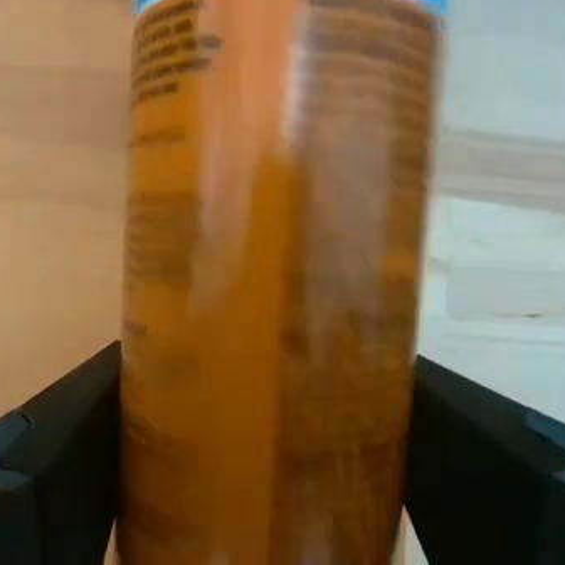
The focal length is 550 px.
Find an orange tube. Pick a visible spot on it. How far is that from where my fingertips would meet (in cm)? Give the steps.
Where the fingertips would meet: pixel (254, 357), depth ≈ 10.9 cm
Orange tube: pixel (286, 58), depth ≈ 6.0 cm
Ahead = object depth - fingertip depth = 6.0 - 10.9 = -4.9 cm
Right of the fingertips ≈ -0.1 cm
Down from the fingertips ≈ -4.1 cm
Distance = sqrt(ahead^2 + right^2 + down^2) = sqrt((-4.9)^2 + (-0.1)^2 + (-4.1)^2) = 6.4 cm
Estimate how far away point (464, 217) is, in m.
0.200
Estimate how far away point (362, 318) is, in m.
0.065
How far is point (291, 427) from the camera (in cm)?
6.4
